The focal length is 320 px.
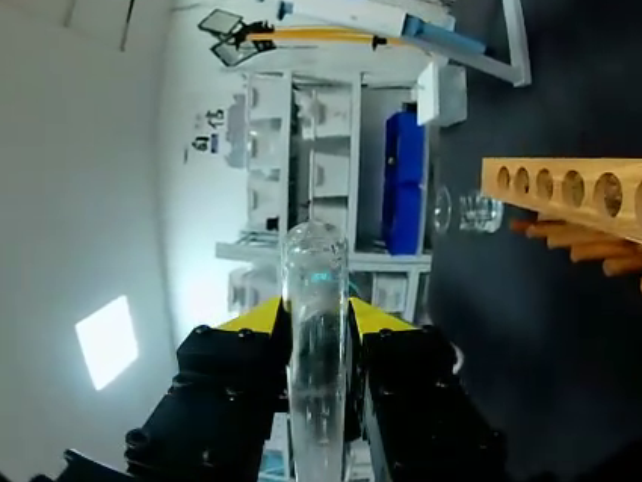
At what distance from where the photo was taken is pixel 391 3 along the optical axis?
1.94 metres

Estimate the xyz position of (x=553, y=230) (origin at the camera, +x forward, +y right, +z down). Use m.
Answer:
(0.184, 0.165, 0.000)

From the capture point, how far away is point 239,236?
2.56 m

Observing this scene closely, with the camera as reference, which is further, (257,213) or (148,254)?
(148,254)

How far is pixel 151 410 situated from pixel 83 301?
1509 mm

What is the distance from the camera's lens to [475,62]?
282 mm

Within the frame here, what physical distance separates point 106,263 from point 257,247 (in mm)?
1187

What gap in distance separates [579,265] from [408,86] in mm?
2256

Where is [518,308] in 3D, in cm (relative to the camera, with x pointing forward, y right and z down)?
(32.1, 23.1, 9.0)

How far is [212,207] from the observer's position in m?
2.54

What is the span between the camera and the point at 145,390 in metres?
2.48

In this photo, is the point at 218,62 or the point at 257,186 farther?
the point at 218,62

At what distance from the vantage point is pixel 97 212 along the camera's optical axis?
183.3cm

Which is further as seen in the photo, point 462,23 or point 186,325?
point 186,325

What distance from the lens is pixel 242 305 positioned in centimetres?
221.6

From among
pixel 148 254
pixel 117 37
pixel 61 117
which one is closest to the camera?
pixel 61 117

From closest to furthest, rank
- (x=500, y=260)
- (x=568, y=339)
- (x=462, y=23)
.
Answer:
(x=568, y=339)
(x=500, y=260)
(x=462, y=23)

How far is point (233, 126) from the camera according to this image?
7.686 feet

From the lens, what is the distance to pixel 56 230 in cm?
146.1

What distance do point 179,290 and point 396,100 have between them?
252.5 cm

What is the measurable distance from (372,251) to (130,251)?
188.4 cm

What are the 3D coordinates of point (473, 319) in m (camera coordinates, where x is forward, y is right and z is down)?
(0.465, 0.243, 0.135)

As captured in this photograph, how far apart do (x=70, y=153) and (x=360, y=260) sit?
196.4 centimetres
